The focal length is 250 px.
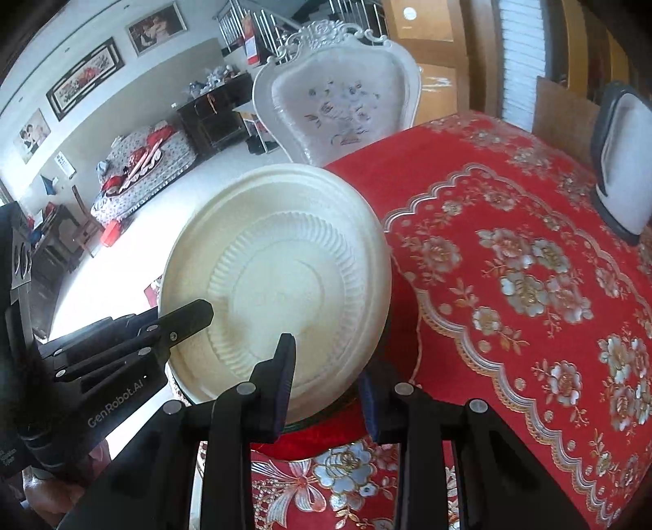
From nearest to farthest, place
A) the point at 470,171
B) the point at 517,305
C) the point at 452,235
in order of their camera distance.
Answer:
the point at 517,305
the point at 452,235
the point at 470,171

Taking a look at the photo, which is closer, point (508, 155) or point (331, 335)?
point (331, 335)

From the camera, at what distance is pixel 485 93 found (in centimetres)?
62.2

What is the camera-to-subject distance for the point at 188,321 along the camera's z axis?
132 millimetres

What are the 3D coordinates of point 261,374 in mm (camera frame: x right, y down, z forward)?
(-23, 37, 89)

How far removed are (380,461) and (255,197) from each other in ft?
0.687

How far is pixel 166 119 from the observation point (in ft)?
8.012

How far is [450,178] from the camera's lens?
308mm

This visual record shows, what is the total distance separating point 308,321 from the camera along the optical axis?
151 millimetres

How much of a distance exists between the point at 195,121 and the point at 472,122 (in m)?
2.909

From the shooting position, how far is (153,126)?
7.811ft

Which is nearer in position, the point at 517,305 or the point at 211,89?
the point at 517,305

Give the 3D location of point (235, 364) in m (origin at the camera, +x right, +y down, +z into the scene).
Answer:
(-0.056, 0.055, 0.148)

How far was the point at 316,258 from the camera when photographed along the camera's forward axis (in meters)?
0.158

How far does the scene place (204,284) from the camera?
0.165 metres

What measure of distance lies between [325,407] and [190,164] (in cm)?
320.5

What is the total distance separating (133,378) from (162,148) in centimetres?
315.1
